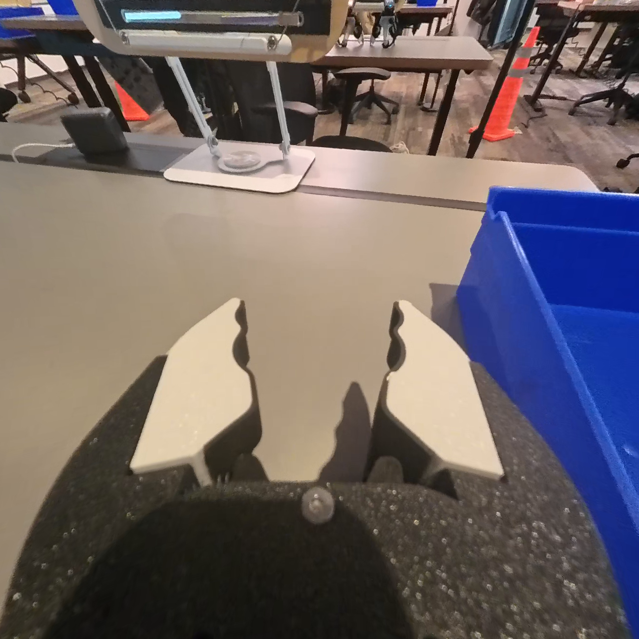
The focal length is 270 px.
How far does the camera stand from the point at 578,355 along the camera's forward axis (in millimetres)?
222

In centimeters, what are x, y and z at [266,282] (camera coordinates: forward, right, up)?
(28.4, -5.6, 3.9)

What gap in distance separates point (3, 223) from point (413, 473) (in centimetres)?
55.4

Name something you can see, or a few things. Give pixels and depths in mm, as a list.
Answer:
- blue bin [518,311]: 147 mm

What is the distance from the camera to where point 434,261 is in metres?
0.303

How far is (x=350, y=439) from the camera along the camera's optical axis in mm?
186

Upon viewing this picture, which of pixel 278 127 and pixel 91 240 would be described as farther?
pixel 278 127

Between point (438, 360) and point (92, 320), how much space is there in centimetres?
30.3

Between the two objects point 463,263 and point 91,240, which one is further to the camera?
point 91,240

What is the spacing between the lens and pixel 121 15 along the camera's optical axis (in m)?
0.322

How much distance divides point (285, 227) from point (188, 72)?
2319 mm

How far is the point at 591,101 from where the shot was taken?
315.2 cm

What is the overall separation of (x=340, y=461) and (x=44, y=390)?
0.235m

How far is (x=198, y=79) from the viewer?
1.842m

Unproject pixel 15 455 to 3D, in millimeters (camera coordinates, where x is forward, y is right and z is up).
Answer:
(181, -205, -92)

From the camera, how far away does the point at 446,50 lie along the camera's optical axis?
1.258 m

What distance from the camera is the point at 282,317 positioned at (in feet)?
0.834

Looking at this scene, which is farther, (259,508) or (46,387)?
(46,387)
